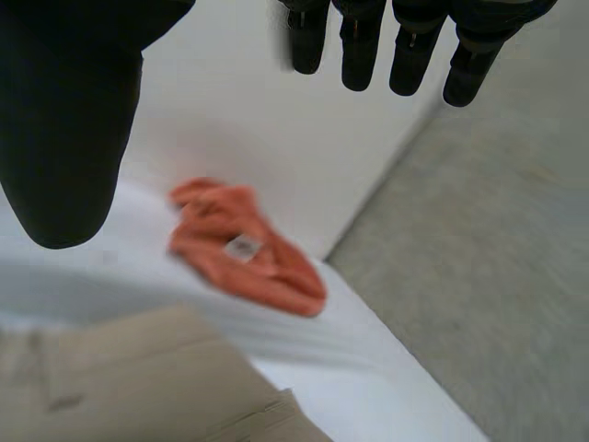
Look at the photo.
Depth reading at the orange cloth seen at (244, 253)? The z-distance from the camera to the orange cloth seen at (244, 253) is 52.8 cm.
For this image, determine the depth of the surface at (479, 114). The surface at (479, 114) lies at roughly 76.9 cm from the camera.
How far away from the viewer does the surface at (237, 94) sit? The surface at (237, 94) appears at a camera distance of 64.9 cm.
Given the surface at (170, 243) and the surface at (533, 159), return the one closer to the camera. Of the surface at (170, 243) and the surface at (533, 159), the camera is closer to the surface at (170, 243).
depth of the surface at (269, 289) The camera sees the surface at (269, 289) at a depth of 52.7 cm.
